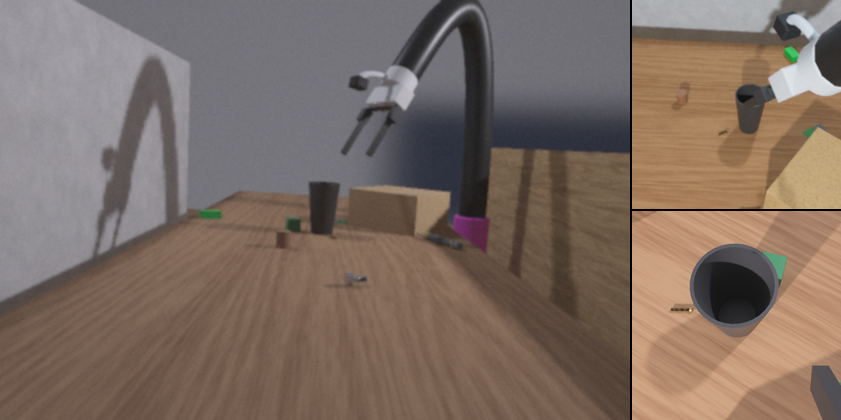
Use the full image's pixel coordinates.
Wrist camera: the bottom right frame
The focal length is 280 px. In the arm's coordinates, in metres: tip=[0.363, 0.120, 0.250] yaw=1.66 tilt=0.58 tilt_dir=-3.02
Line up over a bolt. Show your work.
Bolt: at (682, 309)
Where the gripper would land: (732, 380)
Offset right in the picture ≈ -0.056 m
Offset up in the picture ≈ 0.078 m
Picture right, in the arm's axes = (cos(yaw), sin(yaw)) = (cos(1.66), sin(1.66)) = (-0.089, 0.996)
Picture up, in the arm's axes = (-sin(yaw), cos(yaw)) = (-0.996, -0.089)
Move = offset right · picture right + offset up · picture up = -0.056 · (-0.089, 0.996) + 0.078 · (-0.996, -0.089) = (-0.073, -0.063) m
Target = tip + move = (0.363, 0.120) + (-0.073, -0.063) = (0.290, 0.057) m
Distance to move = √((-0.073)² + (-0.063)²) = 0.096 m
Lined up already (within 0.02 m)? 0.096 ≥ 0.02, so no
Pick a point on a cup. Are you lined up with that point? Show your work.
Cup: at (734, 288)
Where the gripper would land: (732, 380)
Offset right in the picture ≈ 0.004 m
Offset up in the picture ≈ 0.093 m
Picture right, in the arm's axes = (cos(yaw), sin(yaw)) = (cos(1.66), sin(1.66)) = (-0.089, 0.996)
Picture up, in the arm's axes = (-sin(yaw), cos(yaw)) = (-0.996, -0.089)
Move = offset right · picture right + offset up · picture up = 0.004 · (-0.089, 0.996) + 0.093 · (-0.996, -0.089) = (-0.093, -0.004) m
Target = tip + move = (0.363, 0.120) + (-0.093, -0.004) = (0.270, 0.116) m
Distance to move = √((-0.093)² + (-0.004)²) = 0.093 m
Lined up (within 0.02 m)? 0.093 ≥ 0.02, so no
